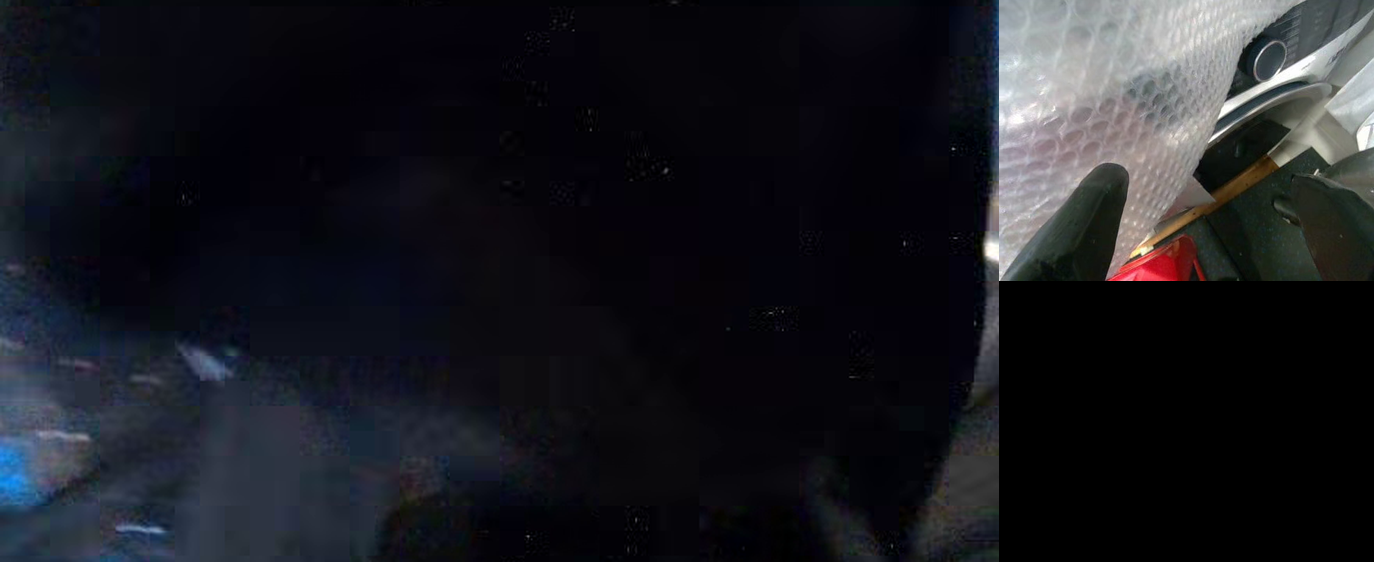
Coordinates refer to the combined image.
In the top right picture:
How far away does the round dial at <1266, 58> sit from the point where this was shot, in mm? 281 mm.
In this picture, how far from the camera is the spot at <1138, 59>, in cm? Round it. 11 cm.
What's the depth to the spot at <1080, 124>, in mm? 99 mm.
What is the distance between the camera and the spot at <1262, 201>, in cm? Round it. 78 cm.
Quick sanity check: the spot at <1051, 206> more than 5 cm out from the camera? Yes.
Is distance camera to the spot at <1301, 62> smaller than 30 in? Yes.
